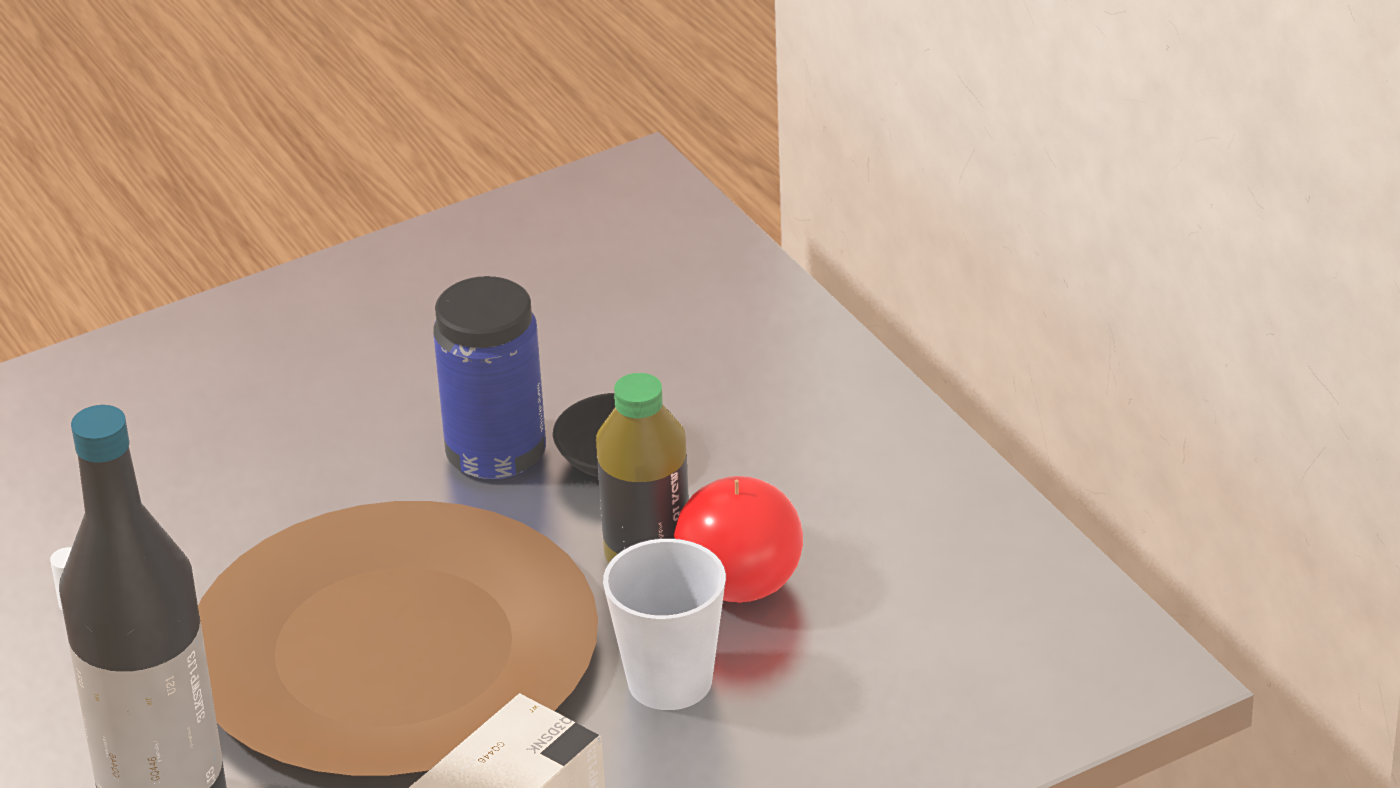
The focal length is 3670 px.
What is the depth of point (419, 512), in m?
2.401
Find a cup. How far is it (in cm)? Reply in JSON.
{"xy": [666, 619], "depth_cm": 220.3}
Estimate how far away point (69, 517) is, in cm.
243.2
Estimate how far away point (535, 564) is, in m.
2.358
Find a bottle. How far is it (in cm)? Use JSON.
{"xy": [134, 628], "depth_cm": 206.6}
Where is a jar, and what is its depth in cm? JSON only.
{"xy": [489, 377], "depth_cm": 238.8}
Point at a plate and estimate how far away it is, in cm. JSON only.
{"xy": [391, 634], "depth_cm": 232.2}
